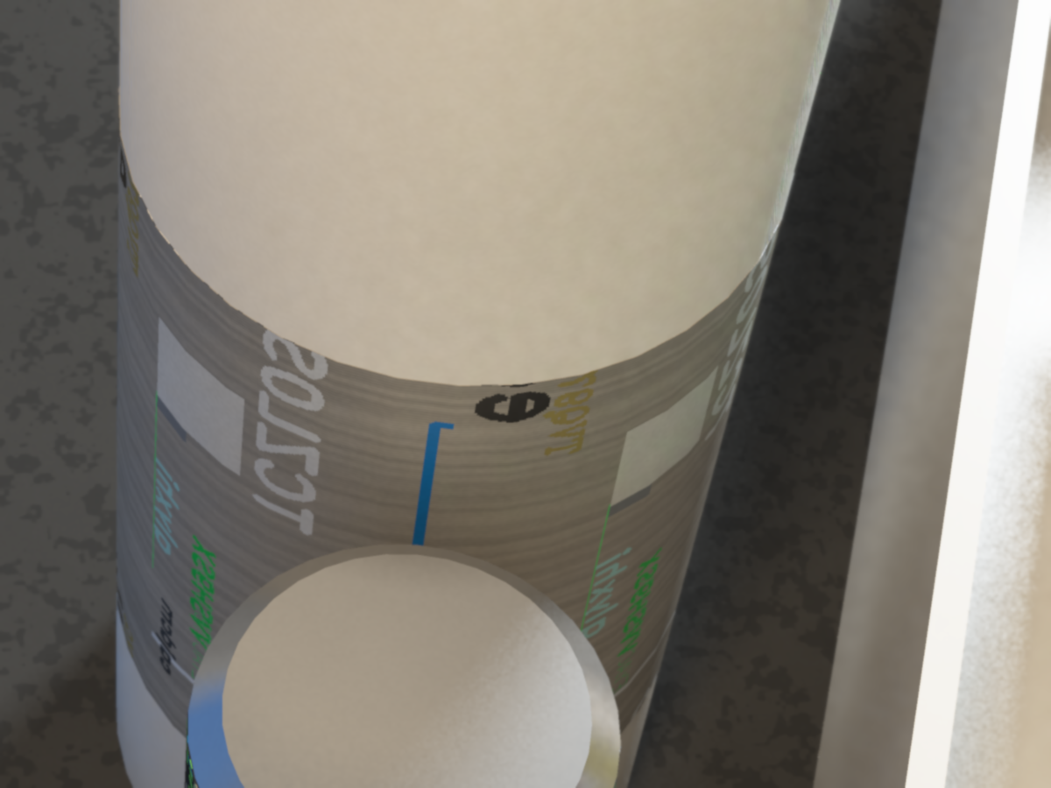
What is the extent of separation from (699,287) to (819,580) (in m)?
0.18

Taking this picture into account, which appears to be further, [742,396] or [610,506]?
[742,396]

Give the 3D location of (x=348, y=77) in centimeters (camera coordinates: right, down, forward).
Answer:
(-1.9, -3.5, 35.8)

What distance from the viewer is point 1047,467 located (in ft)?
1.94

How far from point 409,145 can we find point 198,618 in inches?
4.88

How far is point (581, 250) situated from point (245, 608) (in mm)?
65

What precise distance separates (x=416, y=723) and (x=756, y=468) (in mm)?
200

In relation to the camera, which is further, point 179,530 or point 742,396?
point 742,396

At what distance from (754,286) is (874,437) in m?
0.17

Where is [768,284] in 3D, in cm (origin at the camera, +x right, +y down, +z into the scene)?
(4.5, -2.1, 61.1)

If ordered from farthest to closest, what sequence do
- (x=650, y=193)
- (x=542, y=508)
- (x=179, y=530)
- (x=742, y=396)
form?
(x=742, y=396) > (x=179, y=530) > (x=542, y=508) > (x=650, y=193)

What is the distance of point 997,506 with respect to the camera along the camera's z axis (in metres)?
0.58

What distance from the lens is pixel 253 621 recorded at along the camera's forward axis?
40.1 cm

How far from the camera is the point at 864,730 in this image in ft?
1.59

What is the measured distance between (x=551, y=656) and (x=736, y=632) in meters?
0.17

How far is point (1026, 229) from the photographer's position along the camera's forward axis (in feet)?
2.04

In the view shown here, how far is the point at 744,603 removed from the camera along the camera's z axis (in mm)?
570

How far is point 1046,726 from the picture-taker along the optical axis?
55.8cm

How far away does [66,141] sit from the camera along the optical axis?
0.61m

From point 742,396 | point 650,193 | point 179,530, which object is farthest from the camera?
point 742,396

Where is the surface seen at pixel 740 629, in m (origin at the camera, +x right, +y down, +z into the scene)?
(0.037, 0.041, 0.567)

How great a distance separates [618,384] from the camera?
1.339 ft

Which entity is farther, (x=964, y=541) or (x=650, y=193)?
(x=964, y=541)
